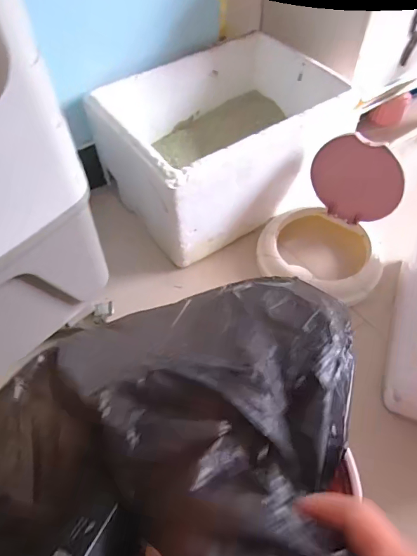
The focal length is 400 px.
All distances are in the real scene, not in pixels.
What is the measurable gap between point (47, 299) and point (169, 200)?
24.4 centimetres

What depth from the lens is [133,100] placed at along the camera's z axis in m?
0.829

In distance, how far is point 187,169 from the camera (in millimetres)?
646

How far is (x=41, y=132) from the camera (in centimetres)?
40.4

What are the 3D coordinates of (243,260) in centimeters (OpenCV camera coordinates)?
(7.1, -3.5, 82.8)

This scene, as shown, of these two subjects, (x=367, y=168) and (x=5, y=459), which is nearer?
(x=5, y=459)

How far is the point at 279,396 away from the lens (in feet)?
0.887

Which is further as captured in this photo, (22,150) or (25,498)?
(22,150)

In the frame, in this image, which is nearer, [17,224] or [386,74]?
[17,224]

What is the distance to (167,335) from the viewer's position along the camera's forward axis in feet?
1.186

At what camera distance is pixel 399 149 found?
128.4 cm

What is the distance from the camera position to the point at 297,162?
0.805 m

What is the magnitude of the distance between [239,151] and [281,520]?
58.2 centimetres

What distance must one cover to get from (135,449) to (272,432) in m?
0.080

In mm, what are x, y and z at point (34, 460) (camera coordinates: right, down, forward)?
(-124, 129, 287)

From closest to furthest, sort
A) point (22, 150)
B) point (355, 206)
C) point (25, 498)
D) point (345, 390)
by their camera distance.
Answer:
point (25, 498)
point (345, 390)
point (22, 150)
point (355, 206)

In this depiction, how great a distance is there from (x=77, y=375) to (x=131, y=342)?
0.053 meters

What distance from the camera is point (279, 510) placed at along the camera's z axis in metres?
0.210

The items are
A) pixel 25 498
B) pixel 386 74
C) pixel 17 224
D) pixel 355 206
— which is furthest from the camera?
pixel 386 74

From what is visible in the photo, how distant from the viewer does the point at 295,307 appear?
34.4 cm

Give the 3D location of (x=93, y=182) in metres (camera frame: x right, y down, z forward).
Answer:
(-0.262, -0.218, 0.921)

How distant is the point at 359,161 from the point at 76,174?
1.660ft

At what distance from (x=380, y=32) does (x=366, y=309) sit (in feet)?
1.838
